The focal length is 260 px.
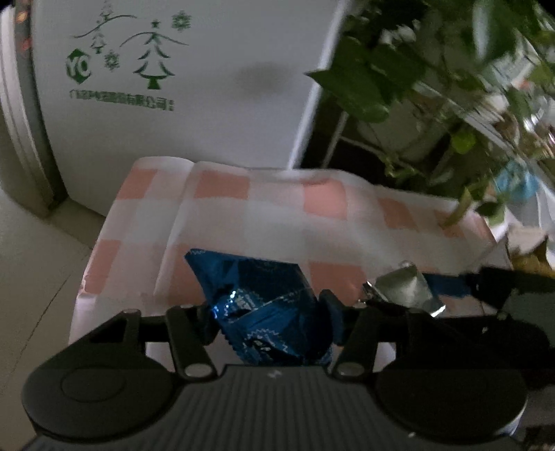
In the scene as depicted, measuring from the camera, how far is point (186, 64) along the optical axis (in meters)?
0.22

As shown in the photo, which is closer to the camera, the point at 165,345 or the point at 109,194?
the point at 165,345

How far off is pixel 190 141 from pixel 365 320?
11.38 inches

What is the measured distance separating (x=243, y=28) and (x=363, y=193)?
0.23 metres

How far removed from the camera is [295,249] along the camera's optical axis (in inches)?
8.94

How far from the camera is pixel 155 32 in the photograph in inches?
7.63

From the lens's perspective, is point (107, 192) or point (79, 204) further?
point (79, 204)

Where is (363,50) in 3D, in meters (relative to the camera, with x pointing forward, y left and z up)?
(0.220, -0.098, 0.201)

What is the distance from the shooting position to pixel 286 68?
0.21 meters

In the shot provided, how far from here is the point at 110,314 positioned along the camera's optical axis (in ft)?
0.50

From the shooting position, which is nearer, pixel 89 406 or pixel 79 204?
pixel 89 406

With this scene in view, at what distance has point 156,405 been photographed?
4.4 cm

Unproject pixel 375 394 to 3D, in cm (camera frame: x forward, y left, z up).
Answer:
(4.8, -2.3, -3.8)

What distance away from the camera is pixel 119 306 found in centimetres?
15.8

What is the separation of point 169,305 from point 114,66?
300mm

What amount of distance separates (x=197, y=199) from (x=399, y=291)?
199mm

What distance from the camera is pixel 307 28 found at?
0.567 ft
